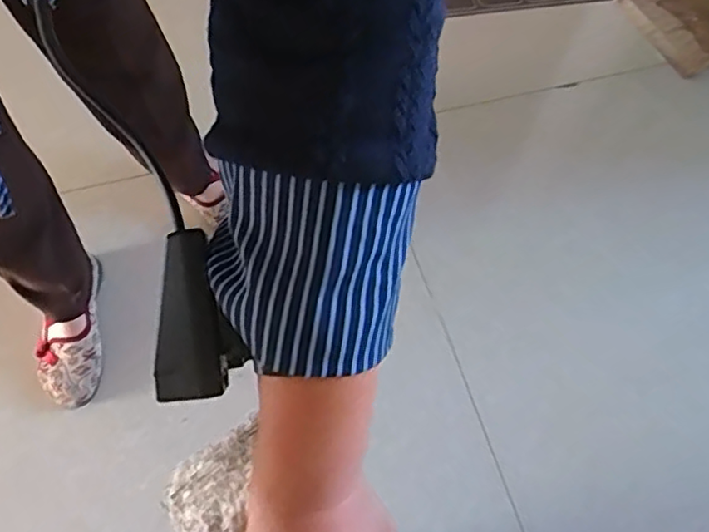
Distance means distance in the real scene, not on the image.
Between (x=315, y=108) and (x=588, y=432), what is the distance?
0.851 meters

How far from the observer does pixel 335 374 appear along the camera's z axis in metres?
0.235

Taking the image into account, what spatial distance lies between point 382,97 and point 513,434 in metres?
0.818

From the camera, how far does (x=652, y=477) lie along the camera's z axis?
2.988 ft

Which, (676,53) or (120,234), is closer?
(120,234)

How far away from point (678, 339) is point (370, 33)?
3.147ft

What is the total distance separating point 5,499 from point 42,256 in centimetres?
35.0

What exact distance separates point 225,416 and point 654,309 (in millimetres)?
686

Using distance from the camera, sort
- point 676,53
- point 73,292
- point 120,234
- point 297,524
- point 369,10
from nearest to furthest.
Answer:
point 369,10 < point 297,524 < point 73,292 < point 120,234 < point 676,53

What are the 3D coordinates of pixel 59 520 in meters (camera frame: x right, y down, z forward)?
(-0.402, 0.339, 0.870)

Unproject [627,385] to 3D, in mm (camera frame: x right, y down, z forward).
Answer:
(396, 167, 952)

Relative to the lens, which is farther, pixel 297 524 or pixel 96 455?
pixel 96 455

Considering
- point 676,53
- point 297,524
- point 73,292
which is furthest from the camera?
point 676,53

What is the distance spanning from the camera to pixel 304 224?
0.221 meters

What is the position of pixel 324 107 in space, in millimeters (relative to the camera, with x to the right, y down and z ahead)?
(-10, -54, 201)

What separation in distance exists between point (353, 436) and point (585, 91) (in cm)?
147.1

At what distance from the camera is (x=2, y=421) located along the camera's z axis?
35.91 inches

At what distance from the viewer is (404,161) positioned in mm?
218

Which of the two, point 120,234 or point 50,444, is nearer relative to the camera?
point 50,444

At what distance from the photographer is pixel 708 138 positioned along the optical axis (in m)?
1.288

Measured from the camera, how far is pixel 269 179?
22.1cm

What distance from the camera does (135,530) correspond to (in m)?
0.849

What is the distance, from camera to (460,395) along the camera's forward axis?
96.2 centimetres
